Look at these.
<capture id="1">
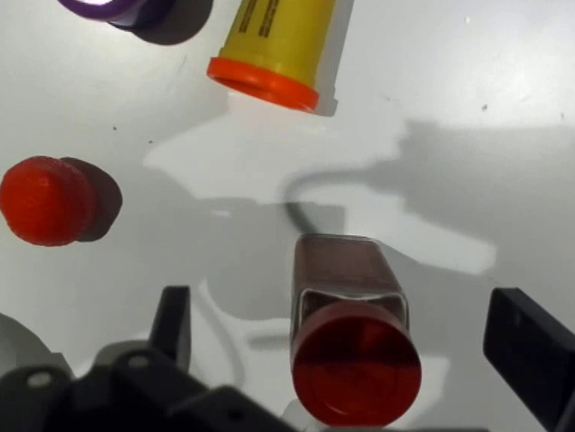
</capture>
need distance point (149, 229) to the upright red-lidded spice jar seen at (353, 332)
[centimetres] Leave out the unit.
14.4

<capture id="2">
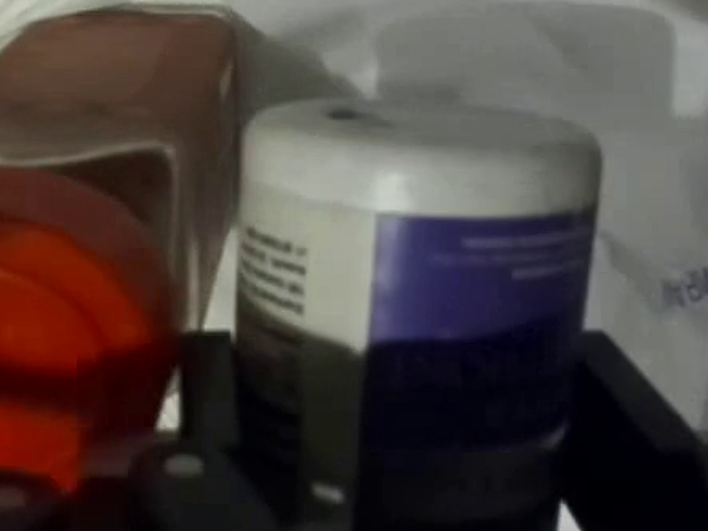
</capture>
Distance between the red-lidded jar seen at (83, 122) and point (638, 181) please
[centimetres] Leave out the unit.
11.4

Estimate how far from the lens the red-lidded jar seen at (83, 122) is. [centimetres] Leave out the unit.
16.6

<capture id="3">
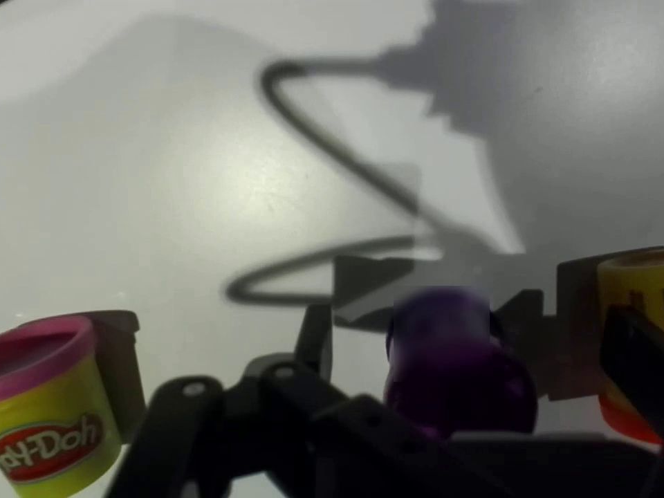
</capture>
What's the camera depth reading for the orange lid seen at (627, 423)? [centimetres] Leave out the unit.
16.1

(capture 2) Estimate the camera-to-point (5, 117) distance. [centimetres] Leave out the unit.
16.5

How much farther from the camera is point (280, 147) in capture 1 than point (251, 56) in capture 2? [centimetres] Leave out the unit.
6.4

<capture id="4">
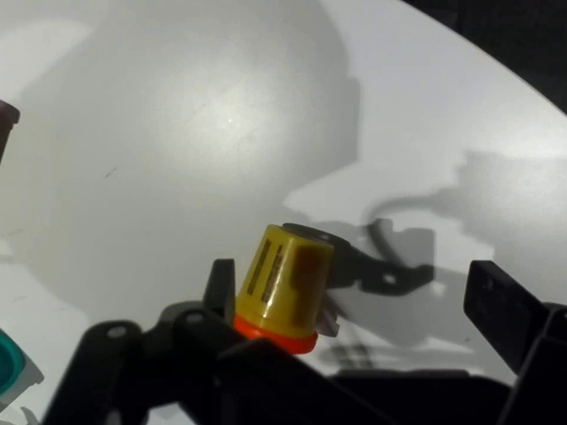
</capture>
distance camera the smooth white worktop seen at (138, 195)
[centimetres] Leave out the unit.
26.6

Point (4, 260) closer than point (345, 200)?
No

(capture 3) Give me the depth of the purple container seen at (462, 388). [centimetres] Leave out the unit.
14.1

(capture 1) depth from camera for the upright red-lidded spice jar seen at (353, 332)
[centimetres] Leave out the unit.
19.2

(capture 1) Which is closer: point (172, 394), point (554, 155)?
point (172, 394)

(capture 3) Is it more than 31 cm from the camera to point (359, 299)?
No

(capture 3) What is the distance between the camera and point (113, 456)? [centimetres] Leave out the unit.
20.7

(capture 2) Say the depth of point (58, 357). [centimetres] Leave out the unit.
14.2

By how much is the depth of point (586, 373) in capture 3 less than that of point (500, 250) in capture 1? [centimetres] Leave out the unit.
9.9

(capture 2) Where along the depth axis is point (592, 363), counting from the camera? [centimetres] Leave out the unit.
16.0

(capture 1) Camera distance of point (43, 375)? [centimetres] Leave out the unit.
10.3

